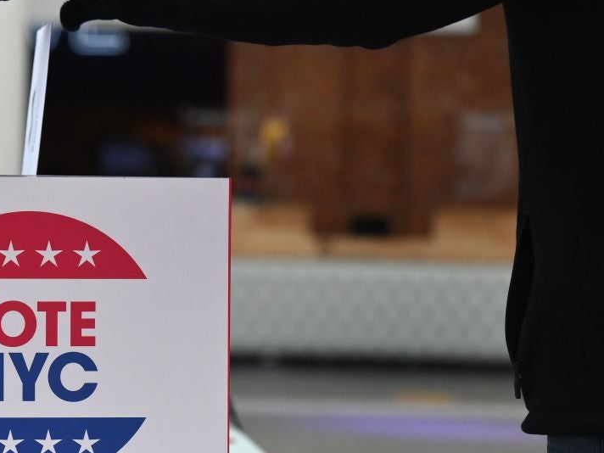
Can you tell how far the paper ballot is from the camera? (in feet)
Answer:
around 6.3 ft
